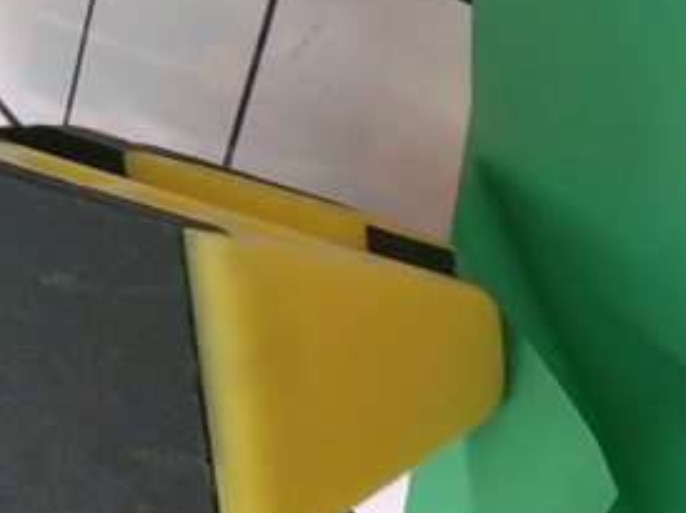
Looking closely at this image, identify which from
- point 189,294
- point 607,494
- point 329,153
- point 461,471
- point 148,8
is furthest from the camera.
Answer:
point 148,8

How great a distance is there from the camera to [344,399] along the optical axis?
0.103 metres

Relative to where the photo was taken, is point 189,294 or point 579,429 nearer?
point 189,294

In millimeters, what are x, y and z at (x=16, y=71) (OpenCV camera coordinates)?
(-111, -63, 367)

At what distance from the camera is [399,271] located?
10.9 cm

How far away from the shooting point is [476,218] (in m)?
0.171

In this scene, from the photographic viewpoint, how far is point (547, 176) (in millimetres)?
158

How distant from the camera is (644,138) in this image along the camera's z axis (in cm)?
14.3

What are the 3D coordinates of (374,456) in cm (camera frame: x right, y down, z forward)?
(0.3, 2.2, 10.5)

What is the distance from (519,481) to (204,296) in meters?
0.079

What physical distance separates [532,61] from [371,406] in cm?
8.1

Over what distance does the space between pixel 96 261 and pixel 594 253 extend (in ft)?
0.263

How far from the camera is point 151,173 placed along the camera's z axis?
0.156 meters

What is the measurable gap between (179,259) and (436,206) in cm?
9.0

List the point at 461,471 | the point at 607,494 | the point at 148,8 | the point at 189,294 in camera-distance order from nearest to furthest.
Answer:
the point at 189,294
the point at 607,494
the point at 461,471
the point at 148,8

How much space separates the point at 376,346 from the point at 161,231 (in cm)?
2.5

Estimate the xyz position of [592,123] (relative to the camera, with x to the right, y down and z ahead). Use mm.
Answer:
(39, -20, 152)

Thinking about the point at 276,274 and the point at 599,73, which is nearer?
the point at 276,274

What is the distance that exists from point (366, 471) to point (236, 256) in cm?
2.7

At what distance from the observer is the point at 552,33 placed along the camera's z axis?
16.0 centimetres

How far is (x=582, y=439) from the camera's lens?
14.4 cm

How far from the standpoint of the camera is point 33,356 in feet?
0.322

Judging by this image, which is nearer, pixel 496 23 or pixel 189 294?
pixel 189 294
